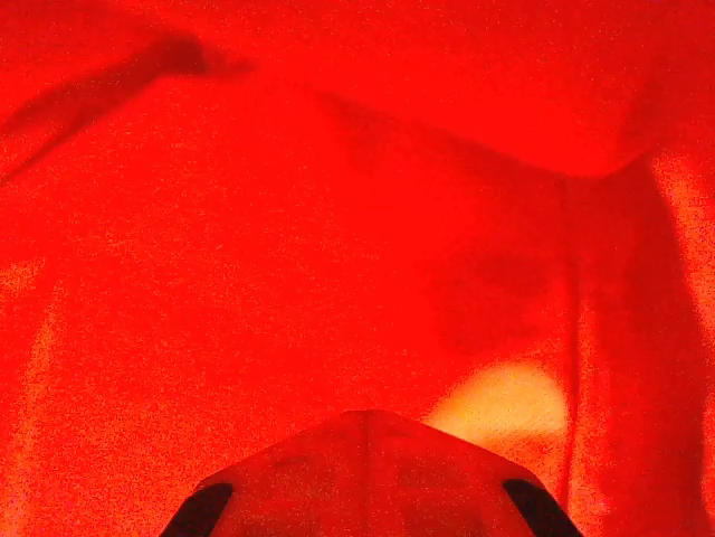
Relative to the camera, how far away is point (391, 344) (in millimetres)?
171

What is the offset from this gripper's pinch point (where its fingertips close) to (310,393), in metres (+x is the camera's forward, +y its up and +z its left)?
(0.073, -0.012, 0.021)

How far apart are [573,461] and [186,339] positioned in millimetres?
154

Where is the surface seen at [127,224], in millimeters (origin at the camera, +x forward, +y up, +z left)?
(190, 19, 102)

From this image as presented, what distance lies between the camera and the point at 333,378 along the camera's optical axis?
0.167m

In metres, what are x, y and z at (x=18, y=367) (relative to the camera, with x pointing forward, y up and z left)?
(0.172, -0.040, 0.137)

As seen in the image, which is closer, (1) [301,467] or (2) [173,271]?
(1) [301,467]

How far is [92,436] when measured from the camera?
0.165m

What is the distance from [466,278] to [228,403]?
0.348 ft

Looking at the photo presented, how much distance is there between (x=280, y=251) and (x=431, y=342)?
0.072 meters

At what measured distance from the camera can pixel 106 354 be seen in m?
0.174

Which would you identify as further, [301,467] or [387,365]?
[387,365]

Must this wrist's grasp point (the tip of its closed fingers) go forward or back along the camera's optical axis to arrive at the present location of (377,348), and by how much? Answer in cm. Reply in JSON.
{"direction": "forward", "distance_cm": 7.7}

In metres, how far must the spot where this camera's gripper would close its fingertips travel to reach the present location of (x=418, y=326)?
0.083

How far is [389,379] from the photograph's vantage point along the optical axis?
16.7 centimetres

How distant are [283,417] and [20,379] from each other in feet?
0.350

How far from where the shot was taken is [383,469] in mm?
67

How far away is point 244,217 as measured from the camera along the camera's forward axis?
188mm

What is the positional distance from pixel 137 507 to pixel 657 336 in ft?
0.675

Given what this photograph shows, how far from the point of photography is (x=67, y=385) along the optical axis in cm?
17.1

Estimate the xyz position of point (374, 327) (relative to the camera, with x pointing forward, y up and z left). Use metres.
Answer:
(0.173, -0.023, -0.006)

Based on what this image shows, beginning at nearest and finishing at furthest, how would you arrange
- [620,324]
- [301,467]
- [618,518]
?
1. [301,467]
2. [618,518]
3. [620,324]

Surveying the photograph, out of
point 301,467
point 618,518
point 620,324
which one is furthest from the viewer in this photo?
point 620,324

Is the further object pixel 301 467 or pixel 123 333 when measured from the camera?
pixel 123 333

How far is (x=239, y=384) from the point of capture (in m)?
0.168

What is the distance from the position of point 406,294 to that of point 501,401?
0.054 m

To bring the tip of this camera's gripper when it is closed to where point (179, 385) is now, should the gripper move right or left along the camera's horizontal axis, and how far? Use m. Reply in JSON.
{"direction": "left", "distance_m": 0.072}
